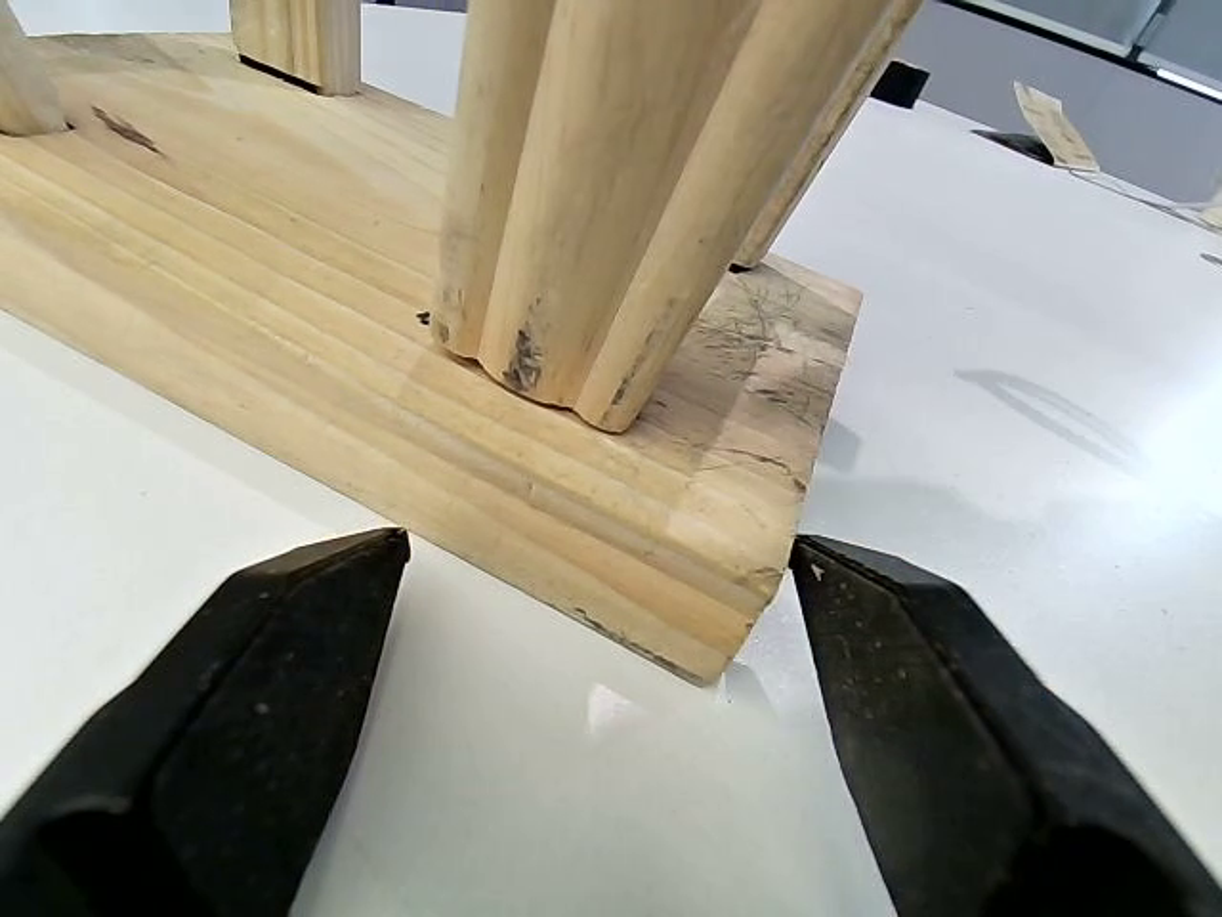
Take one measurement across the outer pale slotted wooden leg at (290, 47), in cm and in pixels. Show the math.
Real size ≈ 4.0 cm
Opposite edges: (237, 47), (359, 47)
Apparent size = 359 - 237 = 122 px
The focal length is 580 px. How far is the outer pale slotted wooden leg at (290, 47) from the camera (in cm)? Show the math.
Depth = focal length × real size / apparent size = 580 × 4.0 / 122 = 19.0 cm
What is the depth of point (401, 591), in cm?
10.8
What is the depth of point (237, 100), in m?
0.17
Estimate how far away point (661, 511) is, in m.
0.09
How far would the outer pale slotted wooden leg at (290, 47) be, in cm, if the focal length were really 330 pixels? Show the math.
Depth = focal length × real size / apparent size = 330 × 4.0 / 122 = 10.8 cm
